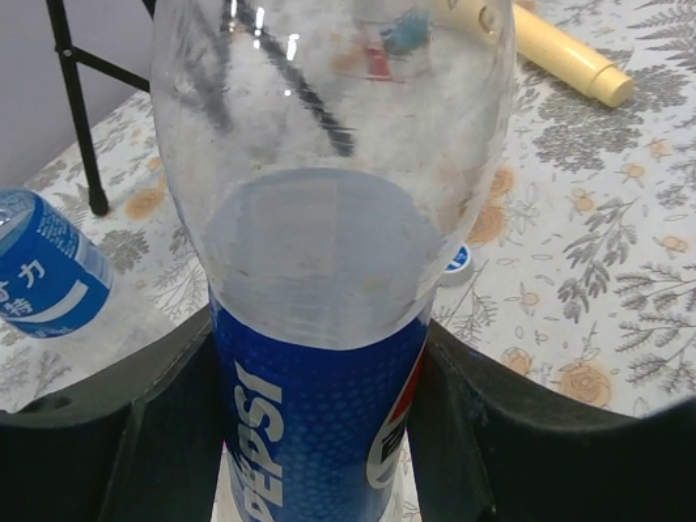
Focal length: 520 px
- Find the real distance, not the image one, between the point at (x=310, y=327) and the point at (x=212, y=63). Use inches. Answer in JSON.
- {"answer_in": 1.7}
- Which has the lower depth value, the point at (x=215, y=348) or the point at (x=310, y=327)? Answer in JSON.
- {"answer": "point at (x=310, y=327)"}
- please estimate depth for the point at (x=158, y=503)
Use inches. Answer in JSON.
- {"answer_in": 3.0}
